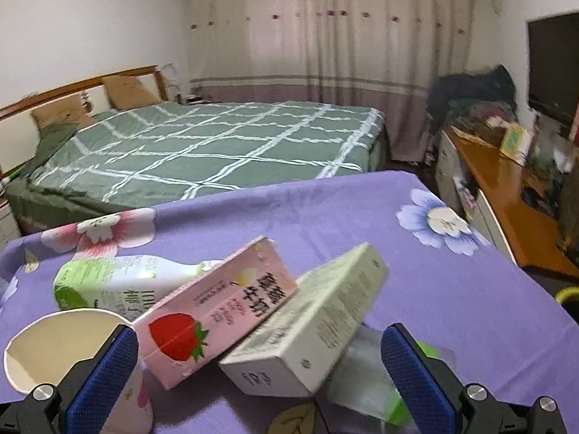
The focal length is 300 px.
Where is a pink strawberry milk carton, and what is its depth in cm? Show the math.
Position in the image: (197, 322)
Endpoints: (192, 281), (235, 342)
Span in the image = √((235 - 192)² + (342 - 281)²) = 75 px
Physical span ≈ 5.0 cm
Depth = focal length × physical span / span in the image = 300 × 5.0 / 75 = 20.0 cm
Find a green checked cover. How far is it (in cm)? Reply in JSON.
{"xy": [161, 152], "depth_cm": 130.4}
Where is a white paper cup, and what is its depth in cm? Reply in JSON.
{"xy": [42, 353], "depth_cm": 13.6}
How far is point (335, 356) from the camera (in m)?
0.15
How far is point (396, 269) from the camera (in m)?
0.28
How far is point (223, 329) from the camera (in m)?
0.19
